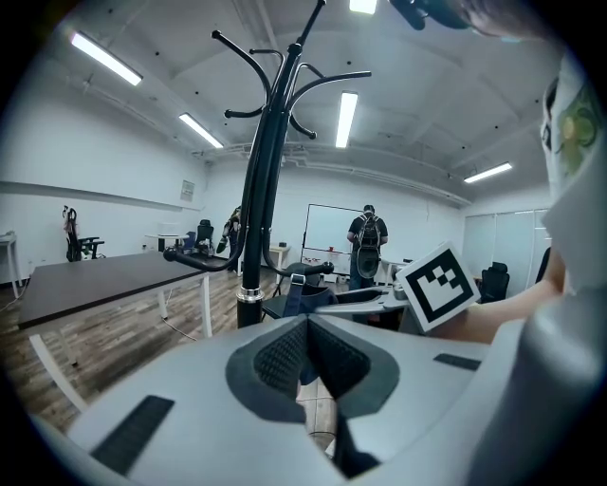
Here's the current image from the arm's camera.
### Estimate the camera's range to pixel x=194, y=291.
Approx. 187 cm.

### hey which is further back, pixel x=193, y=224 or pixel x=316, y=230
Pixel x=193, y=224.

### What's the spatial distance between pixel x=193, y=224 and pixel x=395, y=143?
Approx. 585 cm.

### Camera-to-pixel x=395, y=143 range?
Approx. 260 cm.

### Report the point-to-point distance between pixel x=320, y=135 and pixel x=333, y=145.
Approx. 48 cm.

